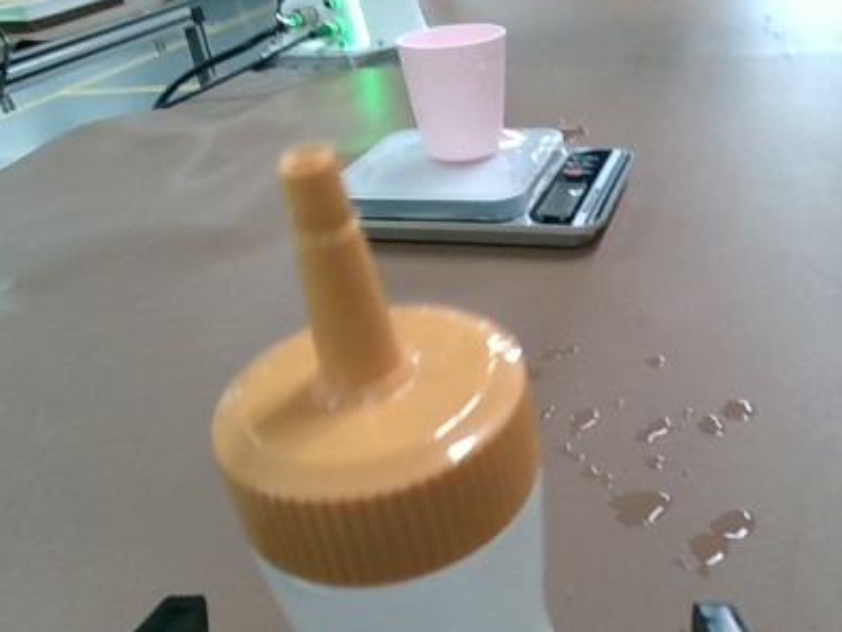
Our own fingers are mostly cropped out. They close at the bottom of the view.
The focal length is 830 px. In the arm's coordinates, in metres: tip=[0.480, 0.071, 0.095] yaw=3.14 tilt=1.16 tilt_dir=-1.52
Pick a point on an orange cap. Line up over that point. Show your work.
Orange cap: pixel (375, 443)
Spot straight below the gripper: (457, 618)
Error right in the image ~ -0.002 m
Error up in the image ~ -0.017 m, after correcting for the viewing angle (in raw pixels, the point is above the landing spot)
Image right, in the arm's axes = (cos(yaw), sin(yaw)) = (cos(3.14), sin(3.14)) = (-1.000, 0.002)
Image up, in the arm's axes = (-sin(yaw), cos(yaw)) = (-0.002, -1.000)
Move = error right * image right + error up * image up = -0.002 * (-1.000, 0.002) + (-0.017) * (-0.002, -1.000) = (0.002, 0.017) m
New position = tip + move = (0.480, 0.071) + (0.002, 0.017) = (0.482, 0.088) m
Distance to move = sqrt(0.002**2 + 0.017**2) = 0.017 m
Lined up to begin with (within 0.02 m)? 0.017 < 0.02, so yes
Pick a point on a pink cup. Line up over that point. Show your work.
Pink cup: pixel (451, 60)
Spot straight below the gripper: (457, 618)
Error right in the image ~ -0.022 m
Error up in the image ~ 0.439 m
Image right, in the arm's axes = (cos(yaw), sin(yaw)) = (cos(3.14), sin(3.14)) = (-1.000, 0.002)
Image up, in the arm's axes = (-sin(yaw), cos(yaw)) = (-0.002, -1.000)
Move = error right * image right + error up * image up = -0.022 * (-1.000, 0.002) + 0.439 * (-0.002, -1.000) = (0.021, -0.439) m
New position = tip + move = (0.480, 0.071) + (0.021, -0.439) = (0.501, -0.368) m
Distance to move = sqrt(0.021**2 + (-0.439)**2) = 0.440 m
Lined up to begin with (within 0.02 m)? 0.440 >= 0.02, so no
